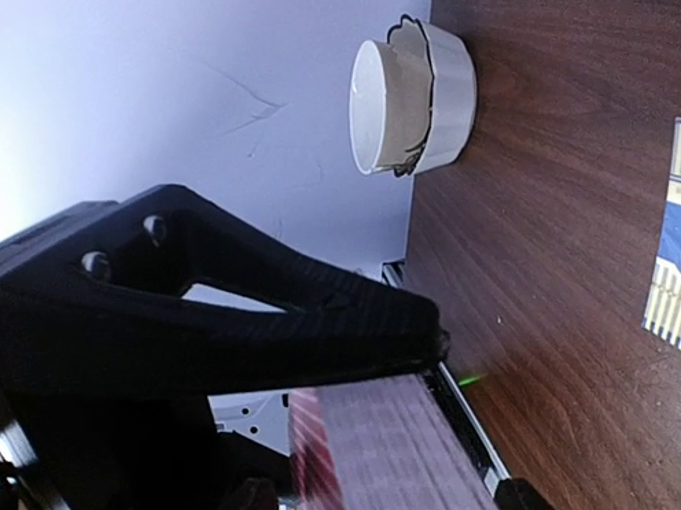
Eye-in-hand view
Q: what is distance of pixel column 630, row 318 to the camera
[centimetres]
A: 20.0 centimetres
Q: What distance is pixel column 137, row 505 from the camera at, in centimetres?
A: 11.0 centimetres
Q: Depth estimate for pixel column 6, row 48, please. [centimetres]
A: 38.6 centimetres
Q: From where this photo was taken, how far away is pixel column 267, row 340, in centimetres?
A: 7.0 centimetres
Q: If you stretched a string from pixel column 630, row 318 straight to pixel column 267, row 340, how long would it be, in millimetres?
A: 204 millimetres
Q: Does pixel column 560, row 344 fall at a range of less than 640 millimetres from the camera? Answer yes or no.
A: Yes
